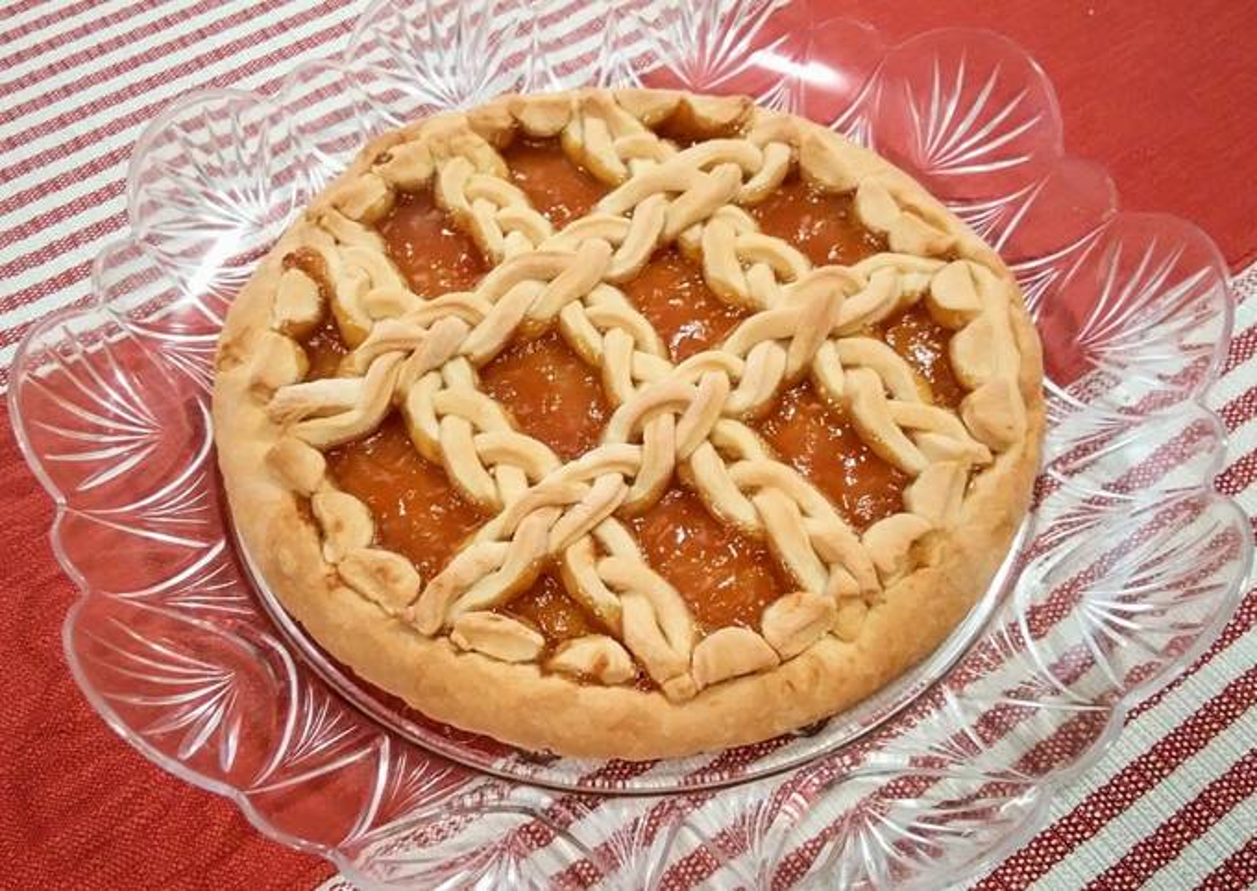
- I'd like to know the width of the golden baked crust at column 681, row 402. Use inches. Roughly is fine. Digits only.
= 10
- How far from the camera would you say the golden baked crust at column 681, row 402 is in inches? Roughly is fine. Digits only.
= 25
